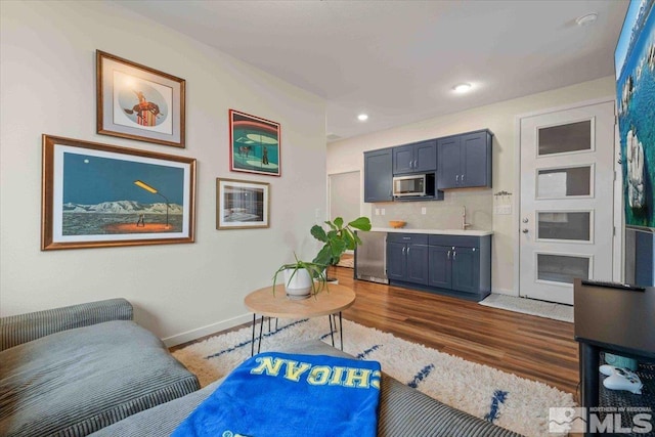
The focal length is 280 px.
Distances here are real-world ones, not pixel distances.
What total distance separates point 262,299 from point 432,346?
141cm

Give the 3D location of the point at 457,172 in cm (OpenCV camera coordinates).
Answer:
(179, -63, 390)

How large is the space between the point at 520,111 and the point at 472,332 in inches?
112

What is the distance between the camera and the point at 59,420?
35.9 inches

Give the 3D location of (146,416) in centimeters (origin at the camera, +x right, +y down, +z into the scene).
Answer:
(-55, 60, 87)

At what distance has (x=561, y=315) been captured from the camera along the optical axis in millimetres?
2945

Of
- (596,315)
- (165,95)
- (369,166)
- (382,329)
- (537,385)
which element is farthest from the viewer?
(369,166)

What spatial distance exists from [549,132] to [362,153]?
2.75m

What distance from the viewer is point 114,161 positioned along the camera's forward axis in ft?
6.57

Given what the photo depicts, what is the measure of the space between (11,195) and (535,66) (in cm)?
430

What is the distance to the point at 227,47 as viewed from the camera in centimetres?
254

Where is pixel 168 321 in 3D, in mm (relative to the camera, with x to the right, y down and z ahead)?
(-1274, 828, 2281)

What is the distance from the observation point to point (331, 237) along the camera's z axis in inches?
112

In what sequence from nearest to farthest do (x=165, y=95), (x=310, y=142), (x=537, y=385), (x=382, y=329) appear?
(x=537, y=385) < (x=165, y=95) < (x=382, y=329) < (x=310, y=142)

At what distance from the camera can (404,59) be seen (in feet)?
8.96

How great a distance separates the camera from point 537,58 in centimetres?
270

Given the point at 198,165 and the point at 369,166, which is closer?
the point at 198,165

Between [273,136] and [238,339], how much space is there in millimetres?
1990

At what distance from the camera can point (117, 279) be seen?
2.03 metres

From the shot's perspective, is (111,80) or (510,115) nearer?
(111,80)

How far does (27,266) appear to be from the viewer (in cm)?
171

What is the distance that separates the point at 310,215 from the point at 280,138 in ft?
3.09

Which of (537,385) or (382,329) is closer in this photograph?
(537,385)
